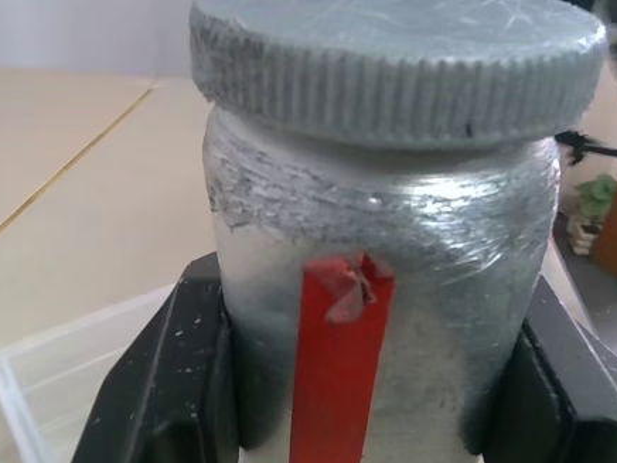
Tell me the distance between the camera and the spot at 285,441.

Around 2.9 inches

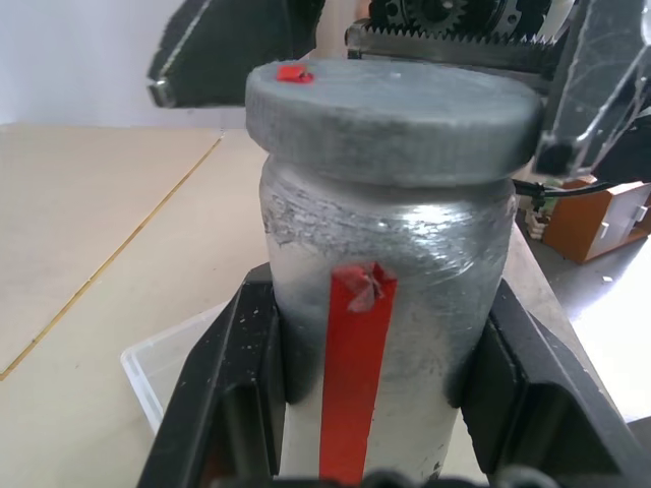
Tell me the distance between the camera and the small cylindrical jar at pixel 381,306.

Around 2.3 inches

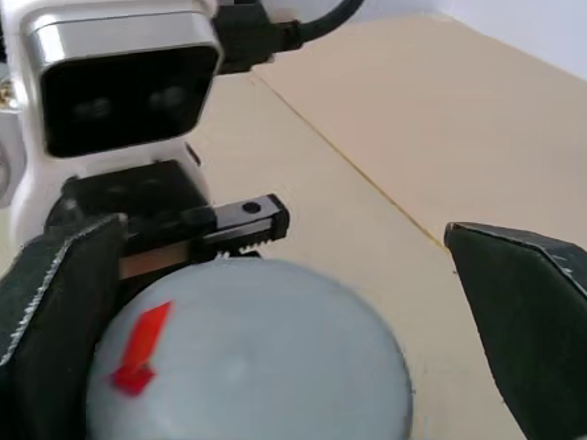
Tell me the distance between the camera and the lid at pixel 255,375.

Around 3.1 inches

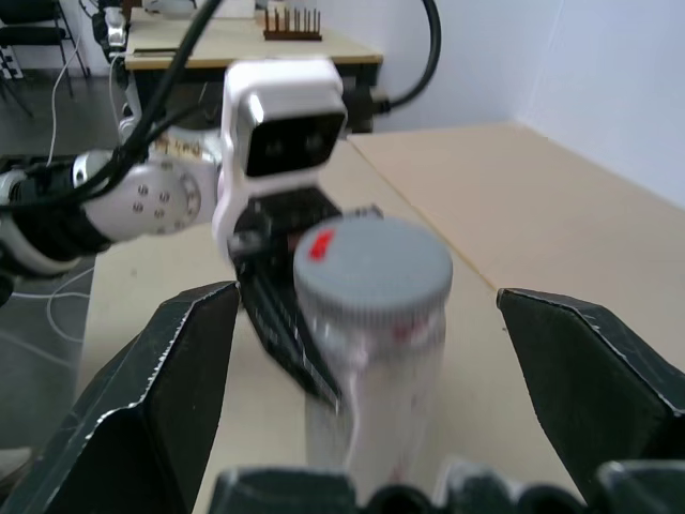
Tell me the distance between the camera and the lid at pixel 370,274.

Around 4.5 inches

